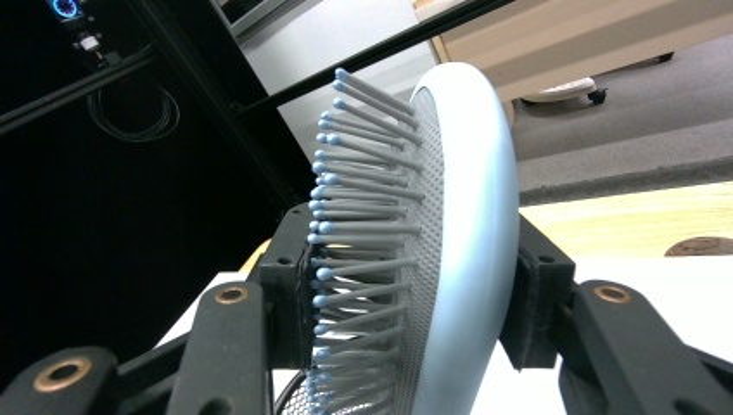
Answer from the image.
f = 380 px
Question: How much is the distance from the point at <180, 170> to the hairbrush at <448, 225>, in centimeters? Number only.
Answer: 147.8

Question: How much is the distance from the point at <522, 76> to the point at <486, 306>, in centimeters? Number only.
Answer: 131.5

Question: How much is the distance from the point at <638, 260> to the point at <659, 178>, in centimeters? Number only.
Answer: 111.5

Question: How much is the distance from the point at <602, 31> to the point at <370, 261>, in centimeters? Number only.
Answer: 127.3

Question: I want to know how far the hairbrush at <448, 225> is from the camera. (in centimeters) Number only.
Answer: 7.2

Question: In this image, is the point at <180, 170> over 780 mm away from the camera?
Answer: yep

